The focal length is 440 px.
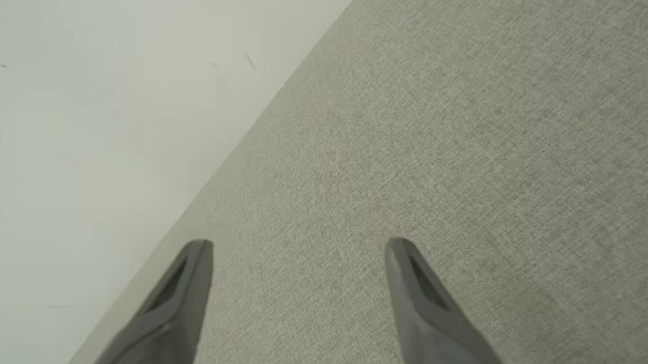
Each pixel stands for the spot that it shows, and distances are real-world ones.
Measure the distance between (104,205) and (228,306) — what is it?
459 millimetres

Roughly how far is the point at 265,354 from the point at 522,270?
5.46 inches

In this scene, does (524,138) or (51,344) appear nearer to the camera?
(524,138)

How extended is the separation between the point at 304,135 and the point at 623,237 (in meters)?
0.211

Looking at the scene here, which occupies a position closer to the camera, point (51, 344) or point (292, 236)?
point (292, 236)

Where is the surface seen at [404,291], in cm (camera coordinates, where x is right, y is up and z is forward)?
(1.6, -2.2, 8.7)

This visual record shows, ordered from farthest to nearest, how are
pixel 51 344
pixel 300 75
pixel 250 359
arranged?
1. pixel 51 344
2. pixel 300 75
3. pixel 250 359

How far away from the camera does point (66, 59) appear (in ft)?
1.700

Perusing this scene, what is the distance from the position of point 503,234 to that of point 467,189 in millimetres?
26

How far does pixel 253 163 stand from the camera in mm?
364

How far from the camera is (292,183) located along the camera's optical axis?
0.938 ft

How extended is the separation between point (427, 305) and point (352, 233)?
13.6 cm

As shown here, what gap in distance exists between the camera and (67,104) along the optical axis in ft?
1.795

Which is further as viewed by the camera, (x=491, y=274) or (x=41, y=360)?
(x=41, y=360)

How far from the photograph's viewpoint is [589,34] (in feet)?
0.570

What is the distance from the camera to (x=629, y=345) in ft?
0.401

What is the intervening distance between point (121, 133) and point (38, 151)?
4.52 inches

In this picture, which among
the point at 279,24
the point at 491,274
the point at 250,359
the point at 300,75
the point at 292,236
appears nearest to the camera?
the point at 491,274

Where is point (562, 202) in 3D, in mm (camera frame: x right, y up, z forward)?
(82, -7, 151)

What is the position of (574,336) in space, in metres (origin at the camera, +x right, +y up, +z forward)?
(0.077, -0.048, 0.132)

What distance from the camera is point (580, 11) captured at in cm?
18.2

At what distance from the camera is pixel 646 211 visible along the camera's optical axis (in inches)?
5.23

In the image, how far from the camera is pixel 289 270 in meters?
0.242
